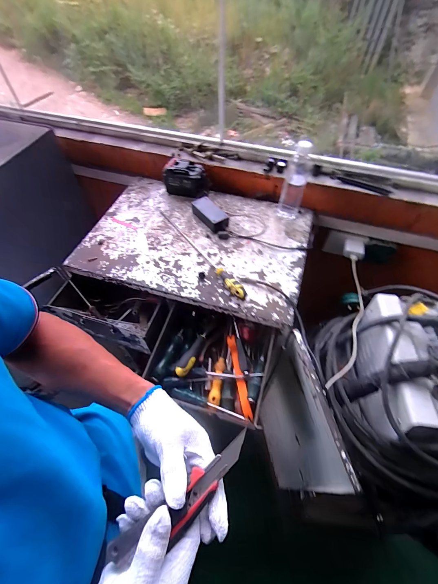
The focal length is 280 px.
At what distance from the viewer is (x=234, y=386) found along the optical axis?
645 mm

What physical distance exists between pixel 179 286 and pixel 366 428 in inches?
20.82

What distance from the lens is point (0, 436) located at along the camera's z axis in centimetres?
22.0

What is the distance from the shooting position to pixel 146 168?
880mm

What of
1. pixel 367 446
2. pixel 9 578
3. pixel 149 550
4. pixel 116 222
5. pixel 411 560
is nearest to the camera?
pixel 9 578

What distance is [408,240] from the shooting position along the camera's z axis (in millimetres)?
816

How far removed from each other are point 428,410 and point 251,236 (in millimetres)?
541

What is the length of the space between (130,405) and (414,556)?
145.4 cm

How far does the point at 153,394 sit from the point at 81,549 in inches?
6.56

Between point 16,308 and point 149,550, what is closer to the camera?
point 149,550

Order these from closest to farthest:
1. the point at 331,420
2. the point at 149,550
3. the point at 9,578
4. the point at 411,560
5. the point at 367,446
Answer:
the point at 9,578 < the point at 149,550 < the point at 331,420 < the point at 367,446 < the point at 411,560

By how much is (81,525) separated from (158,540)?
8.9 centimetres

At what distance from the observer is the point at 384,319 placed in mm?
649

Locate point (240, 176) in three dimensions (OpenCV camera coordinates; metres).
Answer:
(0.065, -0.346, 0.827)

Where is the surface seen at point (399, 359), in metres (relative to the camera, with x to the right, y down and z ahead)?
(0.377, 0.141, 0.577)

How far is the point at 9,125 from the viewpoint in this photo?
0.850 meters

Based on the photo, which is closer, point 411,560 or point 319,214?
point 319,214

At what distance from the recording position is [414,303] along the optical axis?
673mm

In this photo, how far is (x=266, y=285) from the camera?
662 millimetres

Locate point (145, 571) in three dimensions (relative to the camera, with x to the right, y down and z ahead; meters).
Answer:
(-0.069, 0.262, 0.258)

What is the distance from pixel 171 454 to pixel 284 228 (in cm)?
63.3

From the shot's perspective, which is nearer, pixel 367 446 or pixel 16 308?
pixel 16 308

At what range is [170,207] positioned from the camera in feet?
2.699
